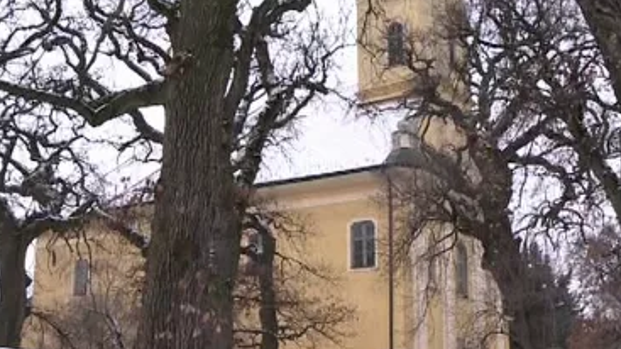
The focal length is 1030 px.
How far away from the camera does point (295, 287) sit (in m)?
35.0

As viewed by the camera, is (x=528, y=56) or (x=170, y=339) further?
(x=528, y=56)

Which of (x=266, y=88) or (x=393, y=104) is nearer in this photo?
(x=266, y=88)

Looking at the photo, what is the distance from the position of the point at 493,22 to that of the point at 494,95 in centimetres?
282

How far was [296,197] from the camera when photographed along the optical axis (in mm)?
47402

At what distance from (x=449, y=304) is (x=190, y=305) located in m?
37.2

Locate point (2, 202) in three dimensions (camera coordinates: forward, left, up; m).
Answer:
(22.74, 6.85, -0.62)

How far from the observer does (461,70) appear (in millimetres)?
23363

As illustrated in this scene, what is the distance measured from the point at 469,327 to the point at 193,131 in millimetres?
34579

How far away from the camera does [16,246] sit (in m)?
22.9

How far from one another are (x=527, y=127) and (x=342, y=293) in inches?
906

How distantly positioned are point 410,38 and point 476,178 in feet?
16.4

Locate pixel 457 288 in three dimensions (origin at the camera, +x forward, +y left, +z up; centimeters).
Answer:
(4506, -635, -492)

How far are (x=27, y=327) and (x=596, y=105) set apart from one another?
32.3 m

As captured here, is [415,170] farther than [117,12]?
Yes

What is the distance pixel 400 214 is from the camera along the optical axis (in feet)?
114

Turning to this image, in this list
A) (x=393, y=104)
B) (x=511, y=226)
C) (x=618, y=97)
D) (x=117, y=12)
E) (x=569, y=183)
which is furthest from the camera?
(x=393, y=104)

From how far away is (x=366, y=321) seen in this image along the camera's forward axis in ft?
143

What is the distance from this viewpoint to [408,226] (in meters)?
27.4

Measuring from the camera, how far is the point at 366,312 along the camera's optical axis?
4366 cm

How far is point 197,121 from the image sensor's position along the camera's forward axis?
336 inches

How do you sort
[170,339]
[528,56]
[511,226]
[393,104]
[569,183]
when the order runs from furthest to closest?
1. [393,104]
2. [511,226]
3. [569,183]
4. [528,56]
5. [170,339]

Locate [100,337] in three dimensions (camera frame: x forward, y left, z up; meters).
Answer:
(39.23, 7.98, -6.21)
